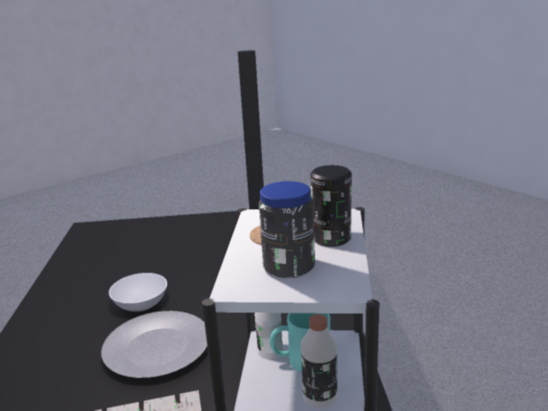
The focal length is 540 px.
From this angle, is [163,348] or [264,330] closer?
[264,330]

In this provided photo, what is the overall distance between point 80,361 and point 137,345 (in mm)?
116

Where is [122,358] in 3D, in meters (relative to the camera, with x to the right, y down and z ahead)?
(-0.310, 0.312, 1.103)

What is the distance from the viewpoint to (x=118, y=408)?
3.152 feet

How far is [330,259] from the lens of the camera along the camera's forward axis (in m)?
0.85

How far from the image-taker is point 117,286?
131.2cm

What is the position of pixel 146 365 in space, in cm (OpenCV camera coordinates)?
(-25.6, 32.1, 108.6)

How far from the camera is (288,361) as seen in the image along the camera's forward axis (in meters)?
1.05

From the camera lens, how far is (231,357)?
1.10 m

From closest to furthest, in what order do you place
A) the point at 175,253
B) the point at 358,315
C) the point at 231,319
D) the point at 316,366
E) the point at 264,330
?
the point at 316,366
the point at 264,330
the point at 358,315
the point at 231,319
the point at 175,253

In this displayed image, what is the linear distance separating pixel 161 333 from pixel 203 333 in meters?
0.10

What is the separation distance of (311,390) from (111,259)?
813 millimetres

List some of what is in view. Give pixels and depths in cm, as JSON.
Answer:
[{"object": "bottle", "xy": [319, 364], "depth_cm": 89.9}, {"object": "can", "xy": [332, 205], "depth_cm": 85.5}, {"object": "jar", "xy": [287, 229], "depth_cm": 76.4}, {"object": "bowl", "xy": [138, 291], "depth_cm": 133.7}]

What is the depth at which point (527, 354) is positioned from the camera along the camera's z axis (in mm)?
2049

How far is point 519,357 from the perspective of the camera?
2038 millimetres

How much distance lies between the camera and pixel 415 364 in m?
2.03

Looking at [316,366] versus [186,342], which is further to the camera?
[186,342]

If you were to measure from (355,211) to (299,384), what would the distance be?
336 millimetres
